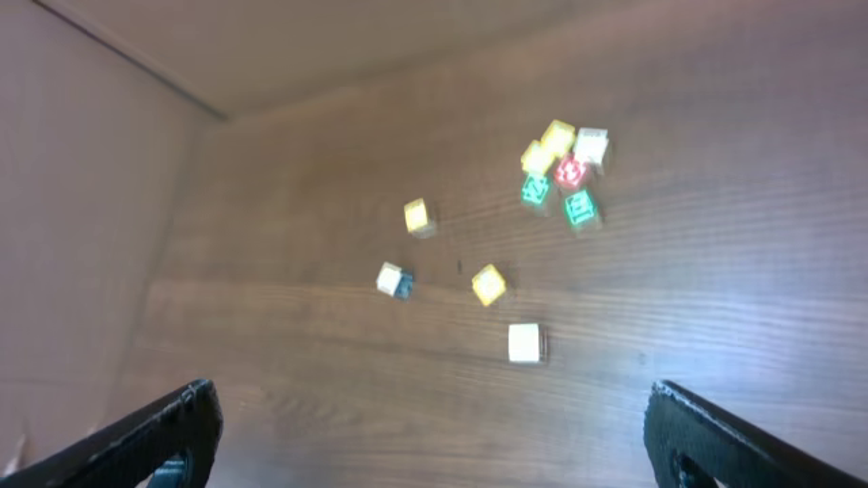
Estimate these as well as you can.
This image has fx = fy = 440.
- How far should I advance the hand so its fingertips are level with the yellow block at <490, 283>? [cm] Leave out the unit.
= 34.3
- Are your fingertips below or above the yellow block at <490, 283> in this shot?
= below
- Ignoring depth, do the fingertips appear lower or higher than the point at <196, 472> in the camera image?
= higher
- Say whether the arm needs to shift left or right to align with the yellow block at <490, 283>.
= right
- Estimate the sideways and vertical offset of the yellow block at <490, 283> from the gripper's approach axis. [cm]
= 6.2 right, 16.7 down
